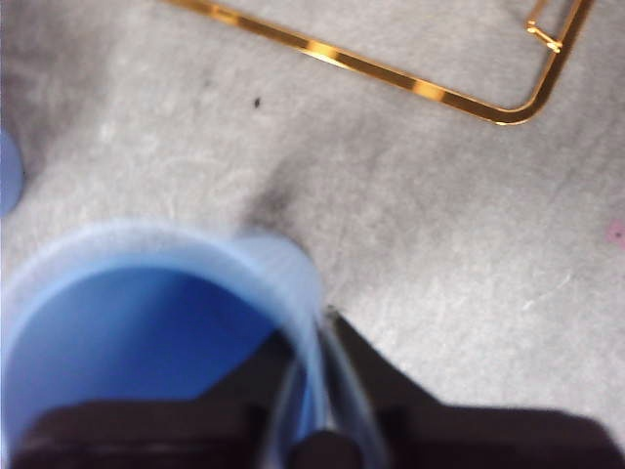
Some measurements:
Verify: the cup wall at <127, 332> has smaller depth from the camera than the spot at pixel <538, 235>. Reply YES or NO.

YES

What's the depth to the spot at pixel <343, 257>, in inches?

7.9 in

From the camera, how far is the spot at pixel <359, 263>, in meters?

0.199 m

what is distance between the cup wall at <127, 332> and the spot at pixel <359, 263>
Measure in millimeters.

99 mm

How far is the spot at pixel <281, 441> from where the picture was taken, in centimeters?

8.6 cm

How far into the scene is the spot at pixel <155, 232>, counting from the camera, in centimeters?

21.5 cm

